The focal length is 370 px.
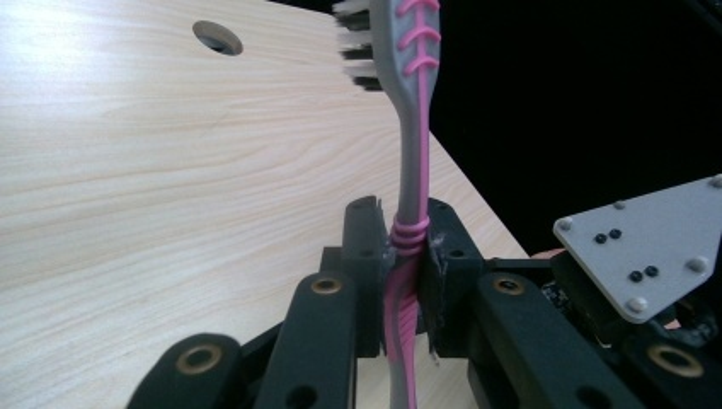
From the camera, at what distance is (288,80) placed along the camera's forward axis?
1.304 ft

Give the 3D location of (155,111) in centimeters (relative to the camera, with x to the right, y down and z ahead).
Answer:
(-15.2, -6.9, 27.4)

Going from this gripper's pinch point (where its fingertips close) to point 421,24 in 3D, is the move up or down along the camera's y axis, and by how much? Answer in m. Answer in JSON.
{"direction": "up", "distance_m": 0.043}

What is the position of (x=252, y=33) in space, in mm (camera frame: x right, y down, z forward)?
(-119, -190, 409)

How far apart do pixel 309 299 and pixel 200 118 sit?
270mm

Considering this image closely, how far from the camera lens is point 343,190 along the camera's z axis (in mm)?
348

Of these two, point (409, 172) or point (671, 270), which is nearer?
point (409, 172)

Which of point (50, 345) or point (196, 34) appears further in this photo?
point (196, 34)

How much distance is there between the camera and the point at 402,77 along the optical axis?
75 mm

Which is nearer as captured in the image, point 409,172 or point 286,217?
point 409,172

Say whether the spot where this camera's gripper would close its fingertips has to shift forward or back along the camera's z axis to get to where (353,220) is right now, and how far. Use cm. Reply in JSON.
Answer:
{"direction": "back", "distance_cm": 1.8}

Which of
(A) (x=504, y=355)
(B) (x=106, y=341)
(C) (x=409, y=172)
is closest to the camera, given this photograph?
(A) (x=504, y=355)

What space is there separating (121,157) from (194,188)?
0.157 feet

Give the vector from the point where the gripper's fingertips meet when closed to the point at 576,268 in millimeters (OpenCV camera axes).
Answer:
(99, 26, 72)

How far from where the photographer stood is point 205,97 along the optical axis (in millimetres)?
312

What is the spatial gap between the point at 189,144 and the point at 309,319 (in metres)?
0.252

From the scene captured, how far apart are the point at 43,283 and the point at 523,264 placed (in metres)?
0.258

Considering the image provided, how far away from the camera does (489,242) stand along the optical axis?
45.3 cm

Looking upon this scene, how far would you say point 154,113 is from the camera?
0.273 meters

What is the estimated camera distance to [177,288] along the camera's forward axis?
21.2 centimetres

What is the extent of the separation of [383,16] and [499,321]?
60 mm

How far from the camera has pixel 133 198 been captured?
8.95 inches

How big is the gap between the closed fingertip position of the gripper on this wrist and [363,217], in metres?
0.020

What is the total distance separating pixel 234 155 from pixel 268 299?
0.120m

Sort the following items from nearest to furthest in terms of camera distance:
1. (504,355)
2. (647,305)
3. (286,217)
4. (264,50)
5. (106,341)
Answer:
(504,355)
(647,305)
(106,341)
(286,217)
(264,50)

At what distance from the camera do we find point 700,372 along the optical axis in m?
0.054

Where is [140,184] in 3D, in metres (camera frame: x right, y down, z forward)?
(-0.140, -0.012, 0.235)
